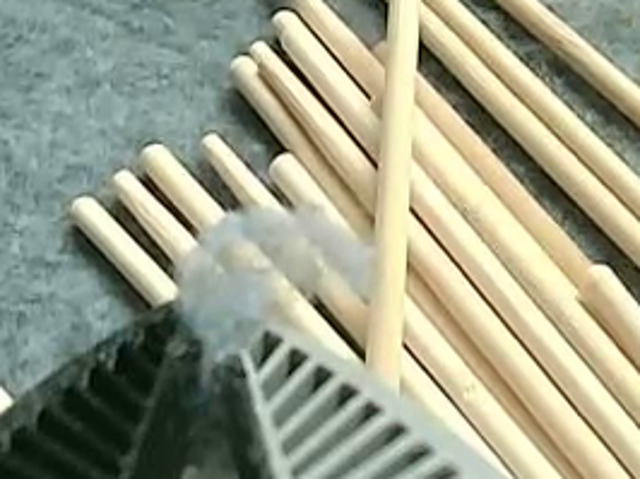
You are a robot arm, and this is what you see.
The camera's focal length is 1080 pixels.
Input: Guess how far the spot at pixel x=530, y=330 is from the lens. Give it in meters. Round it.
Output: Depth: 0.18 meters.
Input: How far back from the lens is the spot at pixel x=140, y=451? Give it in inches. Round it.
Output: Approximately 4 inches.
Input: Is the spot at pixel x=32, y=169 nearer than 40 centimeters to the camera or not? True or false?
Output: True
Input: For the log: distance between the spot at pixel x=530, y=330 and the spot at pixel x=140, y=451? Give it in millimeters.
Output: Just about 94 millimeters.
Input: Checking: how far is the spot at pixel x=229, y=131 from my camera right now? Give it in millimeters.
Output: 204 millimeters or so.
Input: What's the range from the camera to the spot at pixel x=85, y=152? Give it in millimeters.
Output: Looks like 201 millimeters.
